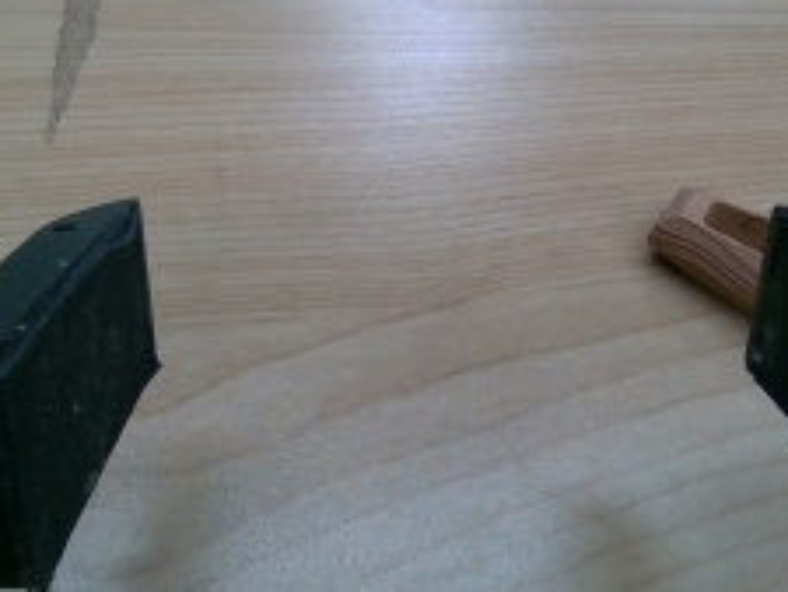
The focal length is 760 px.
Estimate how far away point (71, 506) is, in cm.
7.6
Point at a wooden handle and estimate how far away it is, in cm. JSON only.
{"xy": [705, 236], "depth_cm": 13.9}
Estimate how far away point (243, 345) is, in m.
0.132
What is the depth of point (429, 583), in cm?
10.9
